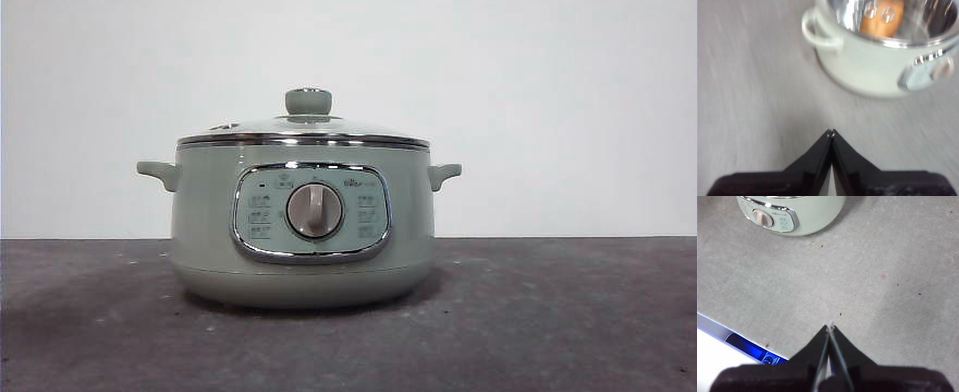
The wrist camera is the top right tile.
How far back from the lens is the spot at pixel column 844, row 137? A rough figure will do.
Approx. 12in
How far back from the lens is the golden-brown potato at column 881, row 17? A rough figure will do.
Approx. 13in
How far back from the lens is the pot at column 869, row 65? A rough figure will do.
Approx. 11in
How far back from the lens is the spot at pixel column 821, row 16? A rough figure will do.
Approx. 11in
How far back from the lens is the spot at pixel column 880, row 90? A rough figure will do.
Approx. 12in
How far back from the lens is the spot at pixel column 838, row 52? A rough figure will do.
Approx. 11in
